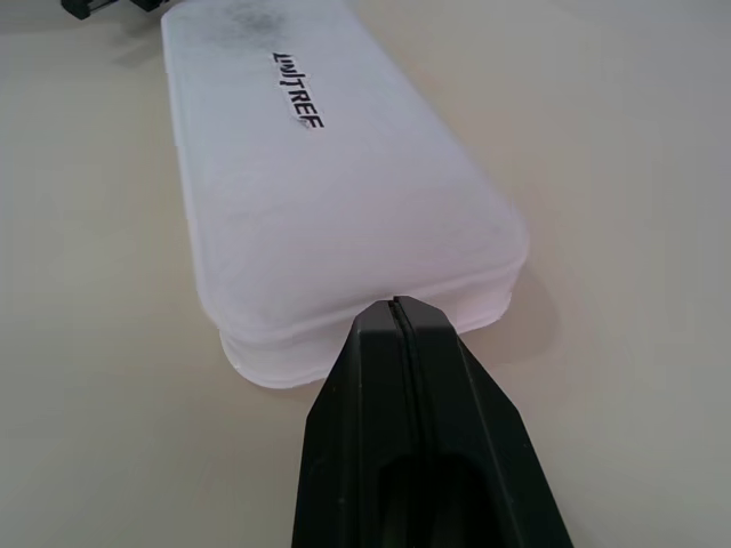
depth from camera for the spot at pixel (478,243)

4.2 in

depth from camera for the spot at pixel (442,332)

2.9 in

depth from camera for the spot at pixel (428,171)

4.8 in

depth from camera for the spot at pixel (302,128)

5.1 in

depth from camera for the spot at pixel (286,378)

4.2 in

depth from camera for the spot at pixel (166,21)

6.6 in

